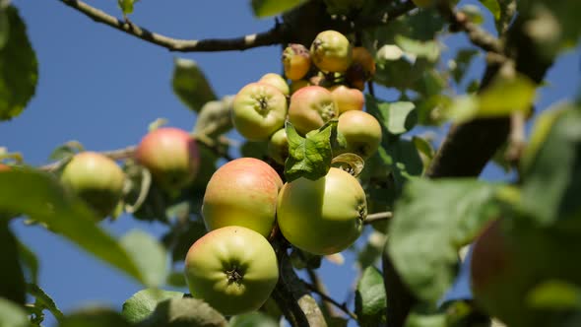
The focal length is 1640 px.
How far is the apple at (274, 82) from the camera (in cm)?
127.6
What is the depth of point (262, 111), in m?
1.228
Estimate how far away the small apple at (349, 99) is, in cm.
125.0
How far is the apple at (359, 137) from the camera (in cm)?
120.5
